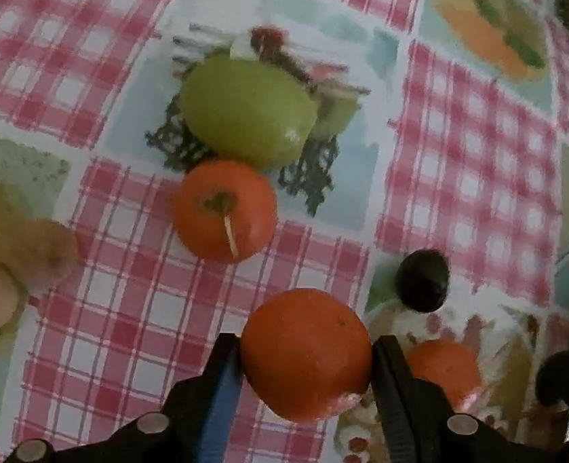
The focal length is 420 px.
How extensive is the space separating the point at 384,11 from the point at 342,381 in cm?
19.6

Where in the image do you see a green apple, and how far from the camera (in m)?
(251, 110), 0.140 m

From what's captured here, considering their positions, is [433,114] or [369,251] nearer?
[369,251]

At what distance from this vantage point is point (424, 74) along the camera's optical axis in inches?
8.12

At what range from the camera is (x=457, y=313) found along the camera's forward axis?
18.6cm

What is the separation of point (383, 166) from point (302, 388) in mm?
118

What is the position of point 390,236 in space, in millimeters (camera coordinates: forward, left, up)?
(182, -48, -2)

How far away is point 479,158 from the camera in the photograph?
0.675 ft

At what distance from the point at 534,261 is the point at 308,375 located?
17.2cm

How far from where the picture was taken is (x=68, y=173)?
0.148 m

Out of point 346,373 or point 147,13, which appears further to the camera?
point 147,13

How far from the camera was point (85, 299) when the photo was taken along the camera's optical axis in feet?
0.467

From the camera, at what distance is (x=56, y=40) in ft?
0.505

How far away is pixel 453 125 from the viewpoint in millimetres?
204

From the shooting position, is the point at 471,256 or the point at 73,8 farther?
the point at 471,256

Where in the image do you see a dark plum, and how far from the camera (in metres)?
(422,280), 0.160 metres

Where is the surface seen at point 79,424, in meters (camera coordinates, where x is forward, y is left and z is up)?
(0.132, 0.078, -0.072)

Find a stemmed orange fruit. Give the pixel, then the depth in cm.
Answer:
(226,210), 13.1 cm

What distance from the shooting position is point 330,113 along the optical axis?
0.185 metres

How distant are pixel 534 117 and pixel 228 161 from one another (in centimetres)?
20.7
